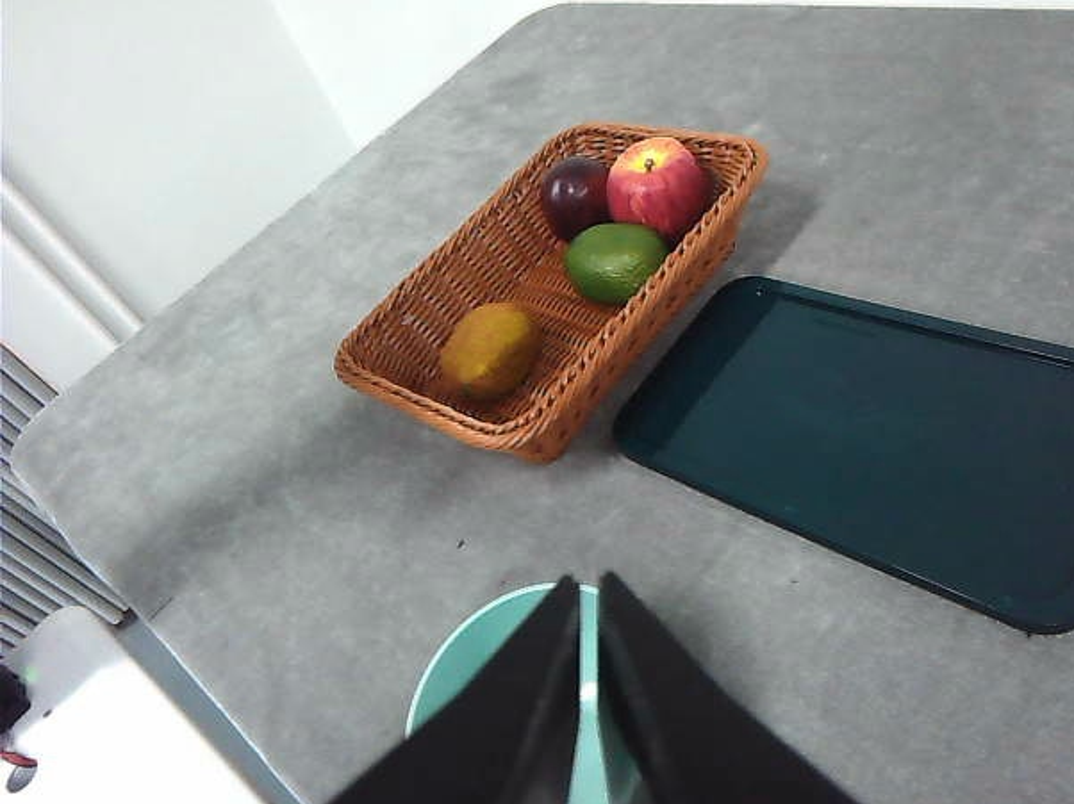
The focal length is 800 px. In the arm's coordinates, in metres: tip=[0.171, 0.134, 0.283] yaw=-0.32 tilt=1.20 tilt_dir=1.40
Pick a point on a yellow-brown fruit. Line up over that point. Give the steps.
Yellow-brown fruit: at (491, 346)
Where the gripper would land: below the picture
Offset right in the picture ≈ -0.132 m
Offset up in the picture ≈ 0.325 m
Picture right, in the arm's axes = (cos(yaw), sin(yaw)) = (cos(-0.32), sin(-0.32)) = (0.949, -0.315)
Picture up, in the arm's axes = (-sin(yaw), cos(yaw)) = (0.315, 0.949)
Move = offset right · picture right + offset up · picture up = -0.132 · (0.949, -0.315) + 0.325 · (0.315, 0.949) = (-0.023, 0.350) m
Goal = tip + move = (0.171, 0.134) + (-0.023, 0.350) = (0.148, 0.484) m
Length of the move = √((-0.023)² + 0.350²) = 0.351 m
Lined up already (within 0.02 m)? 0.351 ≥ 0.02, so no
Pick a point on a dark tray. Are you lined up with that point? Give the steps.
Dark tray: at (891, 450)
Where the gripper would land: below the picture
Offset right in the picture ≈ 0.082 m
Offset up in the picture ≈ 0.225 m
Picture right, in the arm's axes = (cos(yaw), sin(yaw)) = (cos(-0.32), sin(-0.32)) = (0.949, -0.315)
Picture up, in the arm's axes = (-sin(yaw), cos(yaw)) = (0.315, 0.949)
Move = offset right · picture right + offset up · picture up = 0.082 · (0.949, -0.315) + 0.225 · (0.315, 0.949) = (0.149, 0.188) m
Goal = tip + move = (0.171, 0.134) + (0.149, 0.188) = (0.320, 0.322) m
Length of the move = √(0.149² + 0.188²) = 0.240 m
Lined up (within 0.02 m)? 0.240 ≥ 0.02, so no
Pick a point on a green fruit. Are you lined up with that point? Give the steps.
Green fruit: at (616, 262)
Where the gripper would land: below the picture
Offset right in the picture ≈ -0.046 m
Offset up in the picture ≈ 0.370 m
Picture right, in the arm's axes = (cos(yaw), sin(yaw)) = (cos(-0.32), sin(-0.32)) = (0.949, -0.315)
Picture up, in the arm's axes = (-sin(yaw), cos(yaw)) = (0.315, 0.949)
Move = offset right · picture right + offset up · picture up = -0.046 · (0.949, -0.315) + 0.370 · (0.315, 0.949) = (0.073, 0.366) m
Goal = tip + move = (0.171, 0.134) + (0.073, 0.366) = (0.244, 0.500) m
Length of the move = √(0.073² + 0.366²) = 0.373 m
Lined up (within 0.02 m)? 0.373 ≥ 0.02, so no
